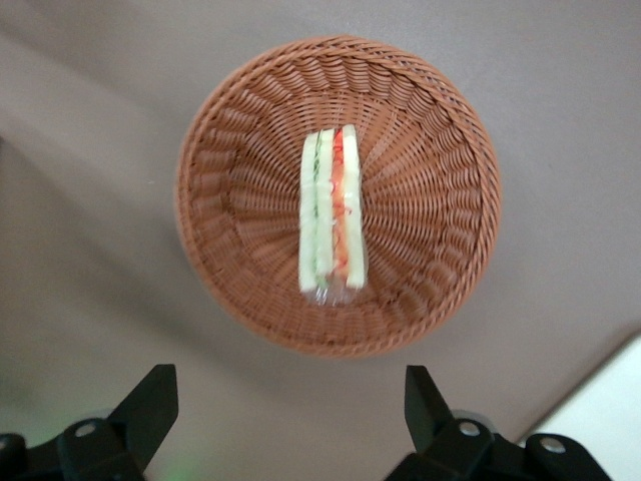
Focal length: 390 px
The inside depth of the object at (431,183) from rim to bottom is 46 millimetres.
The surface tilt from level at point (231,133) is 54°.
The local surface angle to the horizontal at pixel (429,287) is 54°.
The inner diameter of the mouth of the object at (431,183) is 277 millimetres.
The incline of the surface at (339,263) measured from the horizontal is 38°.
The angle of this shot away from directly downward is 19°.
